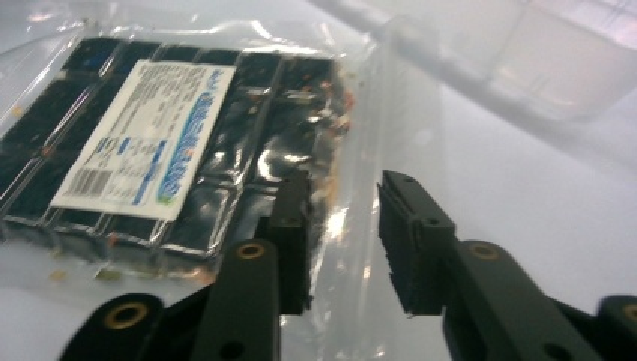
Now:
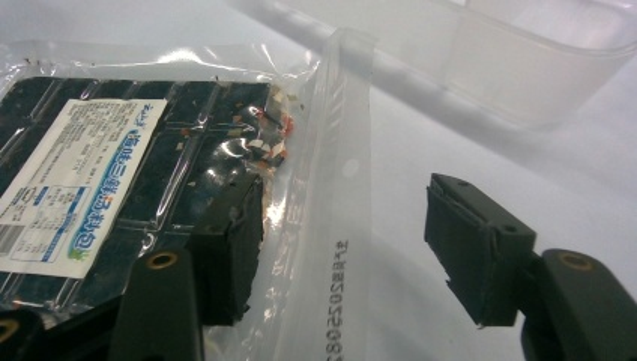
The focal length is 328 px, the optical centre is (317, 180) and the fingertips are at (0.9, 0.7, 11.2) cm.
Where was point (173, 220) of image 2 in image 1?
[252, 176]
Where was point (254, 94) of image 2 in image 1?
[320, 68]
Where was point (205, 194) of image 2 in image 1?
[281, 155]
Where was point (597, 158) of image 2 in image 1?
[627, 149]
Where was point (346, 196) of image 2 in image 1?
[418, 162]
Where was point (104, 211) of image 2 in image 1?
[186, 163]
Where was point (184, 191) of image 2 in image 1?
[260, 152]
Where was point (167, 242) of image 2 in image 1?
[247, 195]
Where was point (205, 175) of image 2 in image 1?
[279, 138]
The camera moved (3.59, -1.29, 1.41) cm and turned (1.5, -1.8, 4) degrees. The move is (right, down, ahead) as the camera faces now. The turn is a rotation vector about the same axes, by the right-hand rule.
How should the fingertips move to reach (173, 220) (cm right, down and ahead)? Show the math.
Same point in image 1: (252, 176)
Lens distortion: small
Without the rotation = (252, 176) rotated by (-1.5, 1.8, -4) degrees = (263, 189)
Parallax in x = 263 − 173 = 90 px
Pixels from centre = 263 − 317 = -54 px
Depth = (focal length × move right − pixels from centre × move ahead) / parallax = (328 × 3.59 − (-54) × 1.41) / 90 = (1177.52 − (-76.14)) / 90 = 1253.66 / 90 = 13.9 cm
Right of the camera = (x − centre x) × depth / focal length = (173 − 317) × 13.9 / 328 = -6.1 cm
Down from the camera = (y − centre y) × depth / focal length = (220 − 180) × 13.9 / 328 = 1.7 cm
From the fingertips = (right, down, depth) − fingertips = (-6.1, 1.7, 13.9) − (0.9, 0.7, 11.2) = (-7.0, 1.0, 2.7) cm
Between the fingers? no
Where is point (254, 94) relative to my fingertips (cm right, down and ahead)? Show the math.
Same point in image 1: (320, 68)
Lens distortion: small
Without the rotation = (320, 68) rotated by (-1.5, 1.8, -4) degrees = (323, 77)
Parallax in x = 323 − 254 = 69 px
Pixels from centre = 323 − 317 = 6 px
Depth = (focal length × move right − pixels from centre × move ahead) / parallax = (328 × 3.59 − 6 × 1.41) / 69 = (1177.52 − 8.46) / 69 = 1169.06 / 69 = 16.9 cm
Right of the camera = (x − centre x) × depth / focal length = (254 − 317) × 16.9 / 328 = -3.2 cm
Down from the camera = (y − centre y) × depth / focal length = (94 − 180) × 16.9 / 328 = -4.4 cm
From the fingertips = (right, down, depth) − fingertips = (-3.2, -4.4, 16.9) − (0.9, 0.7, 11.2) = (-4.1, -5.1, 5.7) cm
Between the fingers? no
